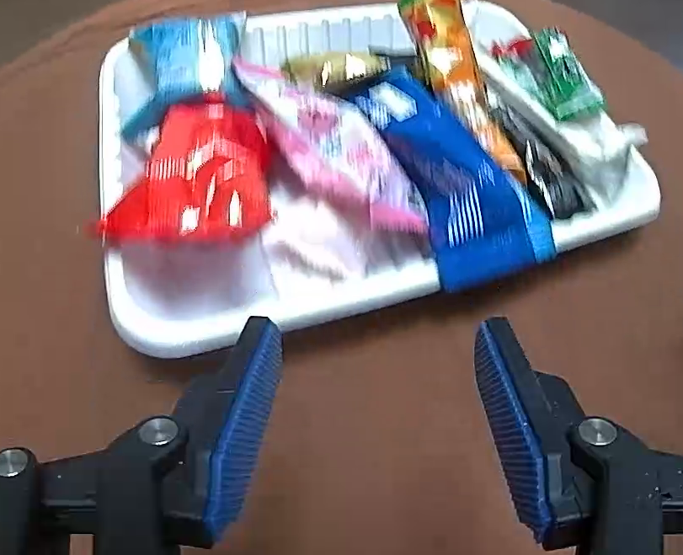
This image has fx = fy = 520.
nearer the camera, the long blue pack at (461, 183) or the white tray at (191, 328) = The white tray
nearer the camera, the red bag at (198, 173) or the green pack at (565, 73) = The red bag
nearer the camera, pixel (489, 458) or the orange pack at (446, 55) = Pixel (489, 458)
nearer the camera, pixel (646, 63) or pixel (536, 312) = Pixel (536, 312)
the pink bag at (326, 148) depth from viewpoint = 25.3 centimeters
range to pixel (626, 224) = 26.0 centimeters
